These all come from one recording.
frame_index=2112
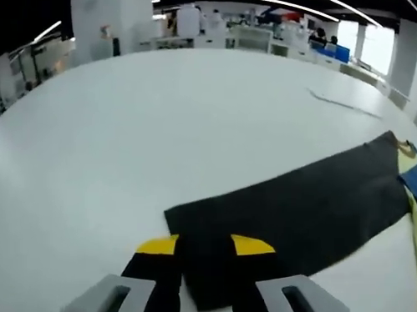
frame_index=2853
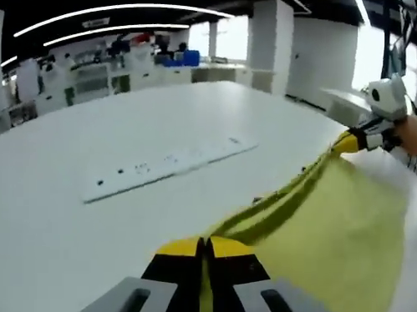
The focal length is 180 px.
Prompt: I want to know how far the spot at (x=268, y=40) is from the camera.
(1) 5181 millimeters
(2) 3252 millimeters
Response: (2) 3252 millimeters

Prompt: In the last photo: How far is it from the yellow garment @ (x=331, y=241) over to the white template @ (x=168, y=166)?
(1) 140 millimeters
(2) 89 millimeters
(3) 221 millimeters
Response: (3) 221 millimeters

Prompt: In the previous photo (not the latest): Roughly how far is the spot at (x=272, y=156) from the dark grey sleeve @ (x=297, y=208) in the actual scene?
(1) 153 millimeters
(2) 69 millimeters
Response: (2) 69 millimeters

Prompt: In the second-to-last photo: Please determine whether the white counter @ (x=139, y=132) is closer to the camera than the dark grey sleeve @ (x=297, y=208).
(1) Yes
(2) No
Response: (2) No

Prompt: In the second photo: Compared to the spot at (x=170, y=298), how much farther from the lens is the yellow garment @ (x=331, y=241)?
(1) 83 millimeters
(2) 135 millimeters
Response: (1) 83 millimeters

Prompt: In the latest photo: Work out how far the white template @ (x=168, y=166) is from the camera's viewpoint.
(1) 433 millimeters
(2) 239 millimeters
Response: (2) 239 millimeters

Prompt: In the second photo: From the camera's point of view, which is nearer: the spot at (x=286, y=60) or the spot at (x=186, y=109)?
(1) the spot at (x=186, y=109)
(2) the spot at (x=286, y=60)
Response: (1) the spot at (x=186, y=109)

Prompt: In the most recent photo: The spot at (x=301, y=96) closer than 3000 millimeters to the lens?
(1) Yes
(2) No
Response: (2) No

